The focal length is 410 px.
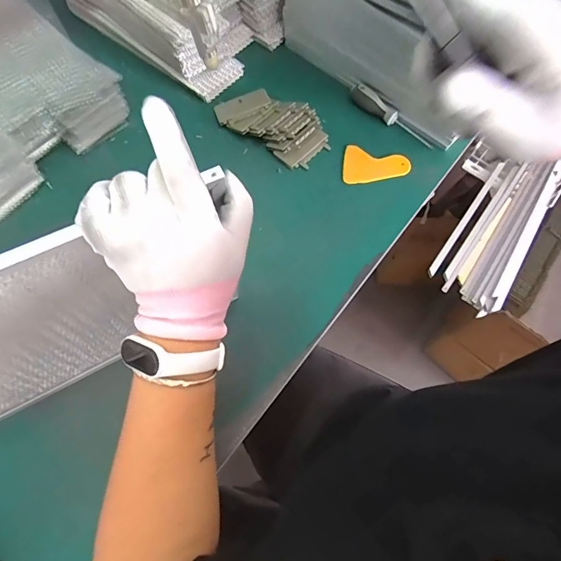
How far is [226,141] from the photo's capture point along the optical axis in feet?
2.062

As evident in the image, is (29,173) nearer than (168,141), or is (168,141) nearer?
(168,141)

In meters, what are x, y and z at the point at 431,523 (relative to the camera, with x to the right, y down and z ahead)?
(0.088, 0.142, 0.240)

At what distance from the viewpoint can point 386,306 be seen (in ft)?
4.135

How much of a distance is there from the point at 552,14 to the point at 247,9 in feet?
1.464

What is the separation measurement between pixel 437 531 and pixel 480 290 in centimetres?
57.4

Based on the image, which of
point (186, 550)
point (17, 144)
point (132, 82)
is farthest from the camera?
point (132, 82)

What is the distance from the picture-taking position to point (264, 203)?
2.129 feet

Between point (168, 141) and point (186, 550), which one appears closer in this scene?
point (168, 141)

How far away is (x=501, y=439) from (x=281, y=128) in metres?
0.500

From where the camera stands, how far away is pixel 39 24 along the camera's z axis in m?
0.598

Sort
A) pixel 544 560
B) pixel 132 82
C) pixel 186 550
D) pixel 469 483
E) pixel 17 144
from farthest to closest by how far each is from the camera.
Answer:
pixel 132 82
pixel 17 144
pixel 186 550
pixel 469 483
pixel 544 560

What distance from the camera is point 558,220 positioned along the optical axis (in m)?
1.056

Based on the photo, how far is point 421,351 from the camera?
1.237m

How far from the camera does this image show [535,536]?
0.676ft

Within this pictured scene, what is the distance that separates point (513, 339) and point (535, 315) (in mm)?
144

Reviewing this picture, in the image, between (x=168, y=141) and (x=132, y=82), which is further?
(x=132, y=82)

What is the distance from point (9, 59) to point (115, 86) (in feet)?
0.476

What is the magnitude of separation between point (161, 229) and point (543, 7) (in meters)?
0.469

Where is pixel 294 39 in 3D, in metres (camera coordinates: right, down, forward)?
(0.024, -0.412, 0.699)

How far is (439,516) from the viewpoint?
0.787 ft

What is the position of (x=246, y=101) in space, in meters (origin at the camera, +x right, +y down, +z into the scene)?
(-0.053, -0.280, 0.638)

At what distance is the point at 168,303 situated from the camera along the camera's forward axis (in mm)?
292
